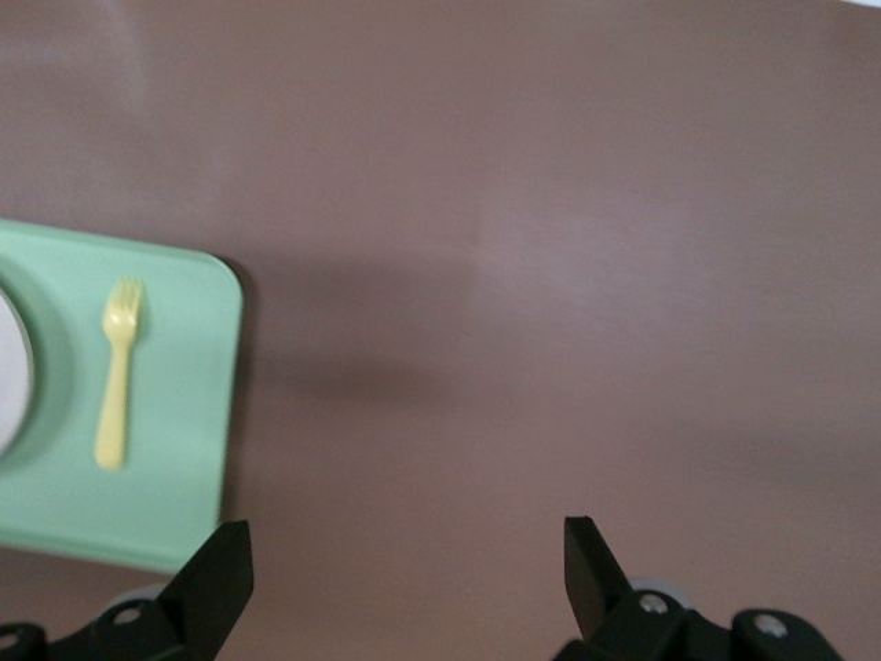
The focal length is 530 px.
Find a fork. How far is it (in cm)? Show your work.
Pixel: (124, 303)
Opposite edges: (105, 468), (125, 278)
Size in the image = √((125 − 105)² + (468 − 278)²) = 191 px
Real size ≈ 16.0 cm
Distance = focal length × real size / size in the image = 530 × 16.0 / 191 = 44.4 cm
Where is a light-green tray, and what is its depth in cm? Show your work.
Pixel: (145, 515)
Opposite edges: (89, 558), (123, 241)
Size in the image = √((123 − 89)² + (558 − 241)²) = 319 px
Real size ≈ 27.2 cm
Distance = focal length × real size / size in the image = 530 × 27.2 / 319 = 45.2 cm
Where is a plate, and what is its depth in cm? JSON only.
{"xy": [17, 368], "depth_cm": 43.2}
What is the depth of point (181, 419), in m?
0.434
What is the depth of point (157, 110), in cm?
40.9
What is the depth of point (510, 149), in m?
0.402
